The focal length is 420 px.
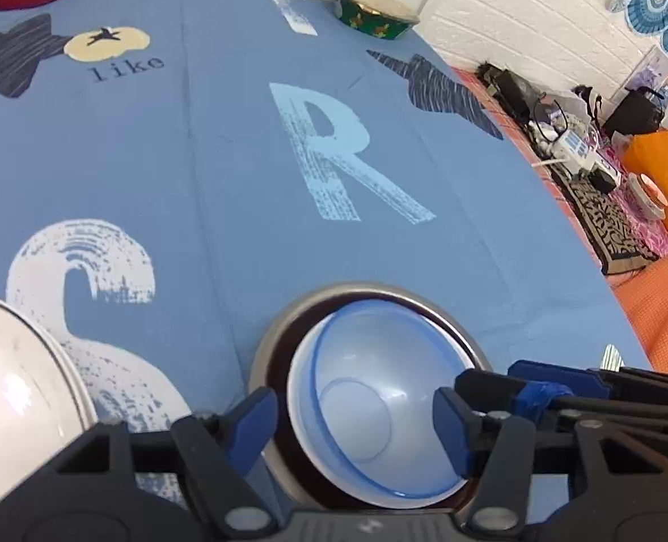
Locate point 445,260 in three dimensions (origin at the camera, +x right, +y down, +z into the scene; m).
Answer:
(0.097, -0.009, 0.361)

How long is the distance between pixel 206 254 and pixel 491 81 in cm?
93.1

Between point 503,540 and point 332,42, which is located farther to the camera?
point 332,42

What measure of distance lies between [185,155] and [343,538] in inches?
13.02

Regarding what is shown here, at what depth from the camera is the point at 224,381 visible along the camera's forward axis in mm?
233

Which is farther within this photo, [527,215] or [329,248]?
[527,215]

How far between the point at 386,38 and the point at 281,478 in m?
0.712

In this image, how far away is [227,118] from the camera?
0.376 metres

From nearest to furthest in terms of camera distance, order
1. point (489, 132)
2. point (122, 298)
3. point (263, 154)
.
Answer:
1. point (122, 298)
2. point (263, 154)
3. point (489, 132)

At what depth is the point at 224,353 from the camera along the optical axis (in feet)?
0.798

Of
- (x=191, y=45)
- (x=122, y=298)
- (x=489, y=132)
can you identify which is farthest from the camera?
(x=489, y=132)

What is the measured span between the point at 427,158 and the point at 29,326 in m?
0.410

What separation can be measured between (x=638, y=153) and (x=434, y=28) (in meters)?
0.750

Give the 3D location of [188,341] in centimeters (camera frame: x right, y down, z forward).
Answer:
(-8.7, 4.1, 24.0)

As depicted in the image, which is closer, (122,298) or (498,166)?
(122,298)

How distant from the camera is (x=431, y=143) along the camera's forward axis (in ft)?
1.564

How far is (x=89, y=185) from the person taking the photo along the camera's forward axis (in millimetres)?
278

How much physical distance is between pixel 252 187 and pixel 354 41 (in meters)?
0.420

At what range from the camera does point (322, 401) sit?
8.97 inches

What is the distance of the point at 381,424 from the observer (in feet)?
0.752

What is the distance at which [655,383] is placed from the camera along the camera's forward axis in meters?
0.161

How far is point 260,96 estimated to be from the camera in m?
0.415

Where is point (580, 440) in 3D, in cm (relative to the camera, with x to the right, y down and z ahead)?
(5.5, 3.8, 7.9)
